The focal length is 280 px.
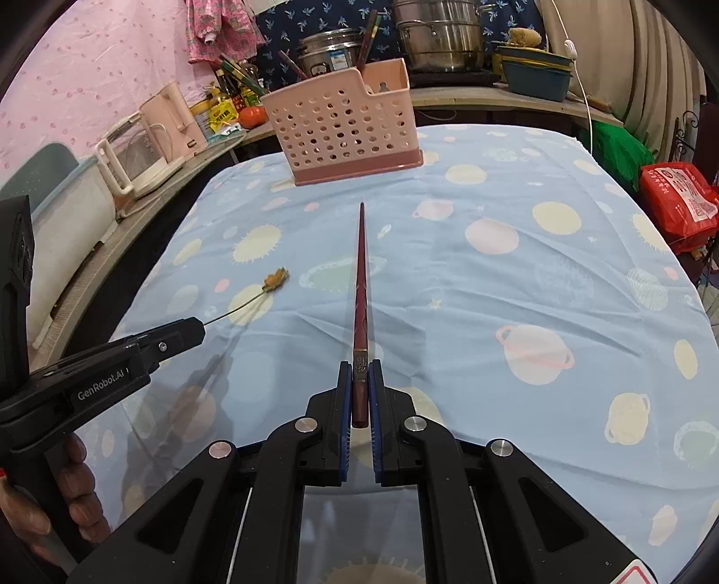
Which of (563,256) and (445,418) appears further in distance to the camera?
(563,256)

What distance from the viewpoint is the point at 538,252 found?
0.619 feet

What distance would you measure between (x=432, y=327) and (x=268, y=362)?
11.5cm

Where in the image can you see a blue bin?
(534, 74)

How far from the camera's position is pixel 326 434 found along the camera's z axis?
0.074 m

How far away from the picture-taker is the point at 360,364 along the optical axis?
0.126 m

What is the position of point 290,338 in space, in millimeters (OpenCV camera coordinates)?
(-51, 26, 196)

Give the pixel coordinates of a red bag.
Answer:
(678, 202)

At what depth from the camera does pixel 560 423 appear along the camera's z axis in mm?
112

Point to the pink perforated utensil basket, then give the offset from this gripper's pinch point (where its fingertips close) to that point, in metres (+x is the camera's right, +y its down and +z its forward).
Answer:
[343, 123], offset (-0.023, -0.254, 0.159)

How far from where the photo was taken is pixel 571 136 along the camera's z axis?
1.774ft

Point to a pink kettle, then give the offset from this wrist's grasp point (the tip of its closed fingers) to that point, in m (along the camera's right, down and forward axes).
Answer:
[173, 112], offset (-0.500, -0.539, 0.350)

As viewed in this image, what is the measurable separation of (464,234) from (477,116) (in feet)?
1.969

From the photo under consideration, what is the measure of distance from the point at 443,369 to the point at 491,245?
0.115 metres

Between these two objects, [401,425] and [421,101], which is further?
[421,101]

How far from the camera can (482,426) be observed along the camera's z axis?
12.6cm

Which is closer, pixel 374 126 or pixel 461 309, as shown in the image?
pixel 461 309

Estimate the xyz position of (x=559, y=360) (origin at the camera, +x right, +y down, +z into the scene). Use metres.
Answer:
(0.119, 0.035, 0.134)

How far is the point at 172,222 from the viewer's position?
0.571m

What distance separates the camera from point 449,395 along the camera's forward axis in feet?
0.469

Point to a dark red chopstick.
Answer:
(360, 279)

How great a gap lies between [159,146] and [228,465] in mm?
840
